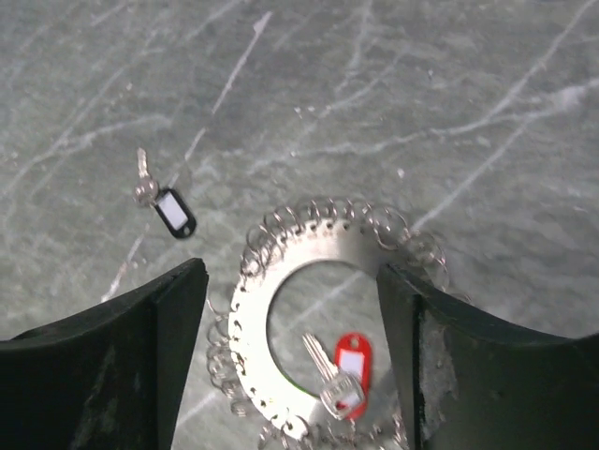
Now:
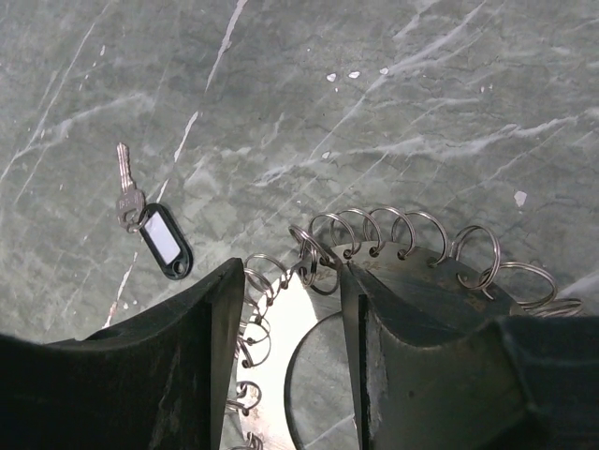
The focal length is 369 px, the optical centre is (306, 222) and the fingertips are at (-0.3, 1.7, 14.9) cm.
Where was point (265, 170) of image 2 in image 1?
[252, 163]
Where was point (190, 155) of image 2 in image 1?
[198, 155]
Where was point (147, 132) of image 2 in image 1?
[163, 141]
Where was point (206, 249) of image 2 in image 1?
[207, 216]
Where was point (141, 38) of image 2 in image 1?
[163, 80]
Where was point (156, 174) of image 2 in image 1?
[170, 169]
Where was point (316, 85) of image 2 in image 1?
[288, 114]
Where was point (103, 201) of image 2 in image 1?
[121, 189]
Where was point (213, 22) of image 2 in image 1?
[219, 74]
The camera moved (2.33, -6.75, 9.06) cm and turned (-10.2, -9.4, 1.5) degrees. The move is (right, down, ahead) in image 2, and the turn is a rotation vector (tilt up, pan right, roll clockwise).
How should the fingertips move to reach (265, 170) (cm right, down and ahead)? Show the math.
Same point in image 1: (252, 163)
Lens distortion: small
With the camera's turn undone = (252, 163) rotated by (10.2, 9.4, -1.5) degrees = (310, 95)
Disparity in y = 95 - 170 = -75 px
Pixels from centre = 95 - 222 = -127 px
Depth = (focal length * move down - pixels from centre * move ahead) / disparity = (369 * (-6.75) - (-127) * 9.06) / (-75) = (-2490.75 - (-1150.62)) / (-75) = -1340.13 / (-75) = 17.9 cm
Right of the camera = (x - centre x) * depth / focal length = (265 - 306) * 17.9 / 369 = -2.0 cm
Down from the camera = (y - centre y) * depth / focal length = (170 - 222) * 17.9 / 369 = -2.5 cm
From the fingertips = (right, down, depth) - fingertips = (-2.0, -2.5, 17.9) - (-0.3, 1.7, 14.9) = (-1.7, -4.2, 3.0) cm
Between the fingers? no
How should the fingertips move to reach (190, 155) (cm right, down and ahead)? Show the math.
Same point in image 1: (198, 155)
Lens distortion: small
With the camera's turn undone = (198, 155) rotated by (10.2, 9.4, -1.5) degrees = (255, 90)
Disparity in x = 255 - 190 = 65 px
Pixels from centre = 255 - 306 = -51 px
Depth = (focal length * move right - pixels from centre * move ahead) / disparity = (369 * 2.33 - (-51) * 9.06) / 65 = (859.77 - (-462.06)) / 65 = 1321.83 / 65 = 20.3 cm
Right of the camera = (x - centre x) * depth / focal length = (190 - 306) * 20.3 / 369 = -6.4 cm
Down from the camera = (y - centre y) * depth / focal length = (155 - 222) * 20.3 / 369 = -3.7 cm
From the fingertips = (right, down, depth) - fingertips = (-6.4, -3.7, 20.3) - (-0.3, 1.7, 14.9) = (-6.1, -5.4, 5.4) cm
Between the fingers? no
